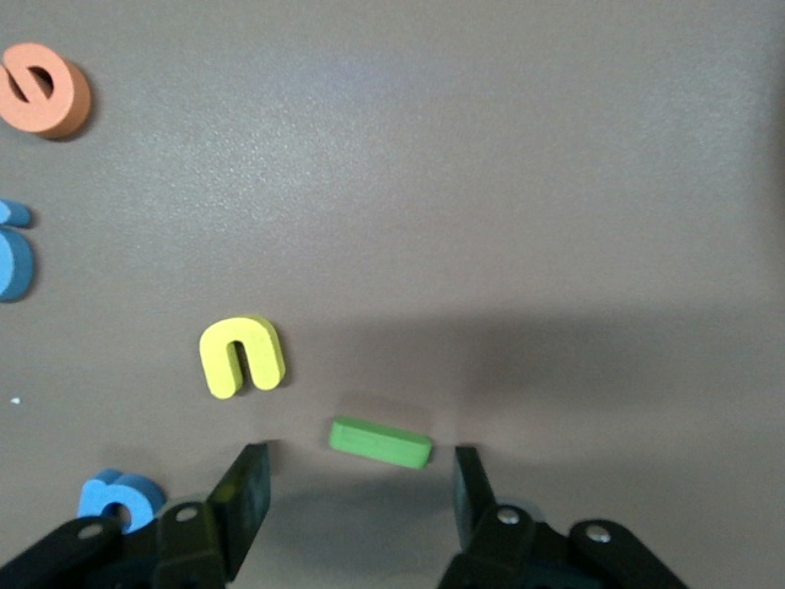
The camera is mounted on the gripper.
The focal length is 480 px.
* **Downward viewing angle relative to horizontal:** 85°
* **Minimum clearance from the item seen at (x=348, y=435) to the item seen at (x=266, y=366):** 21 millimeters
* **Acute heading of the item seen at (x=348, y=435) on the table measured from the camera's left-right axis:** 14°
